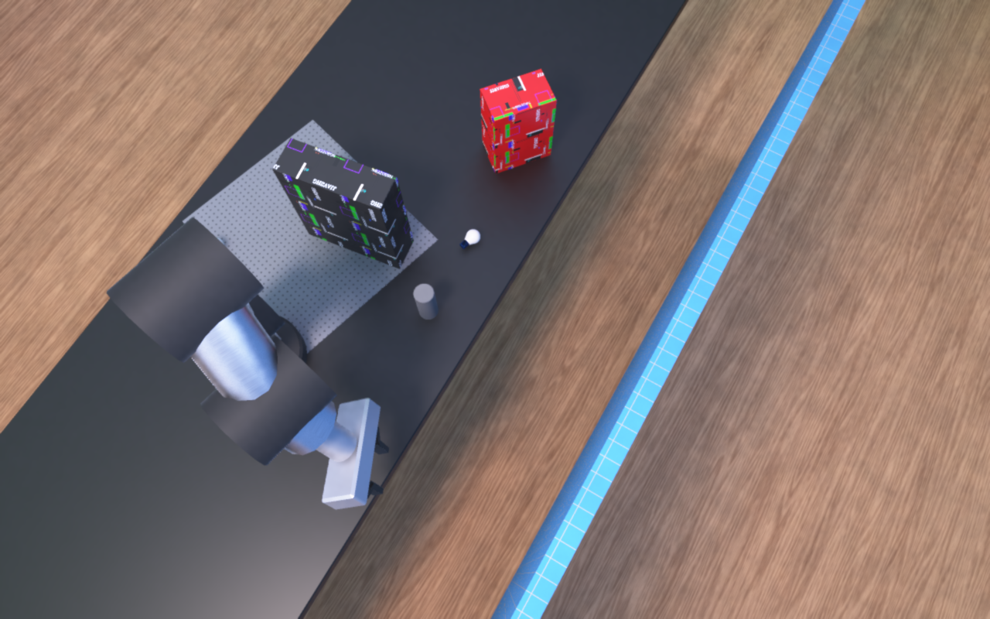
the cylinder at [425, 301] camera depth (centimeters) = 112
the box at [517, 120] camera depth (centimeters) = 116
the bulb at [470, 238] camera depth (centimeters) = 122
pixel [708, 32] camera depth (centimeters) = 215
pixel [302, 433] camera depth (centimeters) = 84
